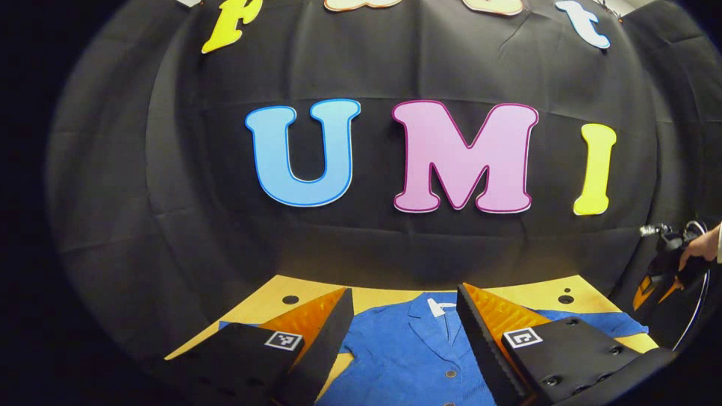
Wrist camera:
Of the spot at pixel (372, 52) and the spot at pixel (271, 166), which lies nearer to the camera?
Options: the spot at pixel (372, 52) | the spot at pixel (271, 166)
the spot at pixel (372, 52)
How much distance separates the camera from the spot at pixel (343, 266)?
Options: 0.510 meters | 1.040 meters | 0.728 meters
0.728 meters
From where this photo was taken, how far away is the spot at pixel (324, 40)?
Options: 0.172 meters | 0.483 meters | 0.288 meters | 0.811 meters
0.483 meters
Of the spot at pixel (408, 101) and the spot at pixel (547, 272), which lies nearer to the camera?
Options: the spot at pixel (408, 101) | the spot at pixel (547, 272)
the spot at pixel (408, 101)
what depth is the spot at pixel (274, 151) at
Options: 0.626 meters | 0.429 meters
0.626 meters
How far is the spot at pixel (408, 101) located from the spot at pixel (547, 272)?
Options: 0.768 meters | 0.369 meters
0.768 meters
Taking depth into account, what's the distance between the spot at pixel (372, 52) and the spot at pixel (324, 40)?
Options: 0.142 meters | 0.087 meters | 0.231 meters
0.142 meters
